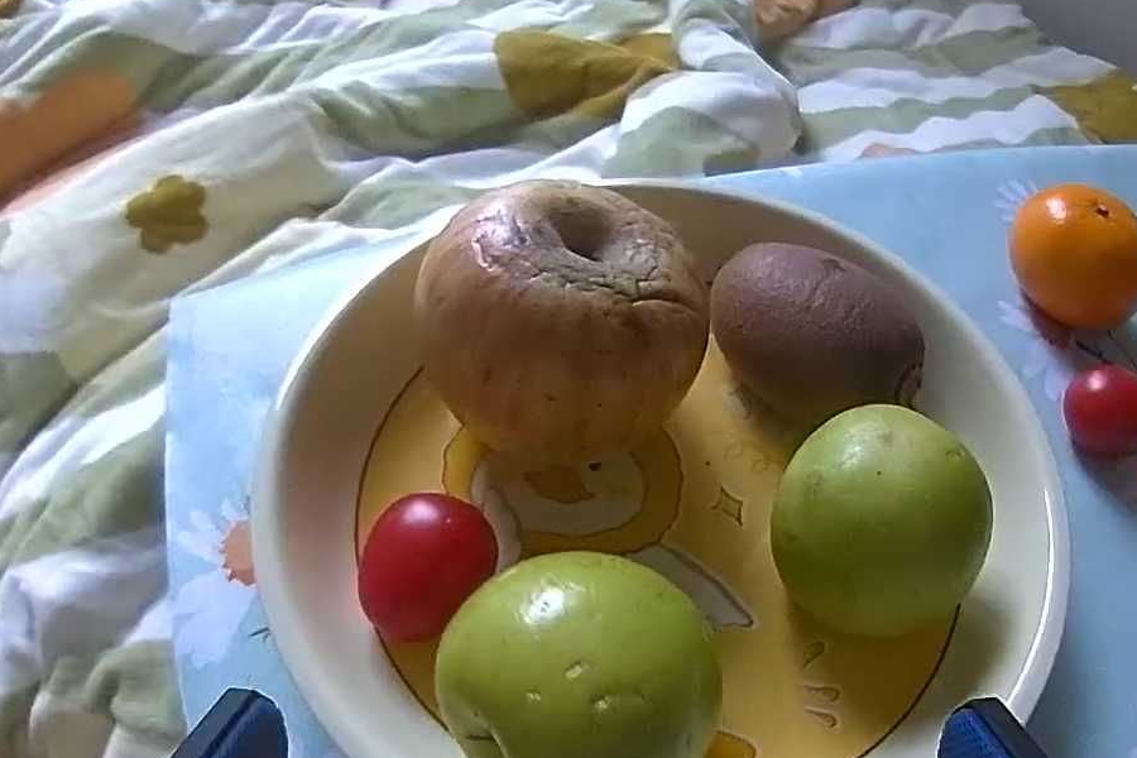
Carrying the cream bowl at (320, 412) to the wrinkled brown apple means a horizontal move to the right in the frame.
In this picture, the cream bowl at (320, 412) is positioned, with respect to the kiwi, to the left.
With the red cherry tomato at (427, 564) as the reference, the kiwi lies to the right in the picture.
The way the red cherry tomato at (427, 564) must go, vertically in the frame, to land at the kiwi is up.
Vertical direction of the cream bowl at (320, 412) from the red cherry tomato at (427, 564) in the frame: up
